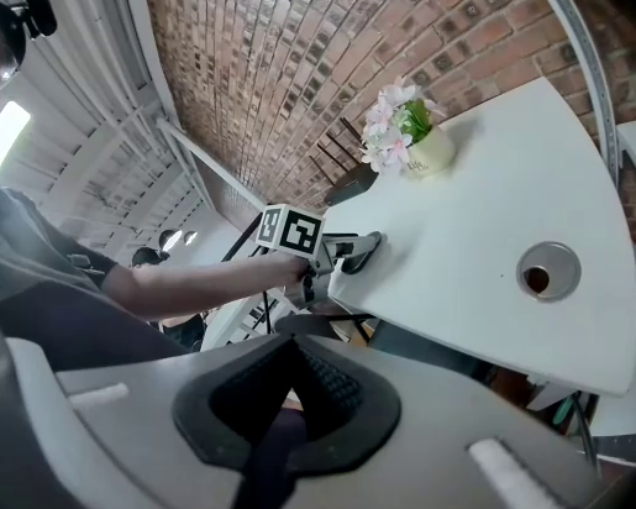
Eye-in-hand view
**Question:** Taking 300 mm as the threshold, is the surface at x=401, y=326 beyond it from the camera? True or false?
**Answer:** false

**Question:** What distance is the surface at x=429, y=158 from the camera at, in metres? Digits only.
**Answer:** 0.328

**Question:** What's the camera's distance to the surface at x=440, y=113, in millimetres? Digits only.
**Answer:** 257

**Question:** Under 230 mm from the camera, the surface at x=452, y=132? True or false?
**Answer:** false

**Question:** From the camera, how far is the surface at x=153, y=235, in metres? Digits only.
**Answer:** 3.350

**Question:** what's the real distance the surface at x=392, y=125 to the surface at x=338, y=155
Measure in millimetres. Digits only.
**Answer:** 622

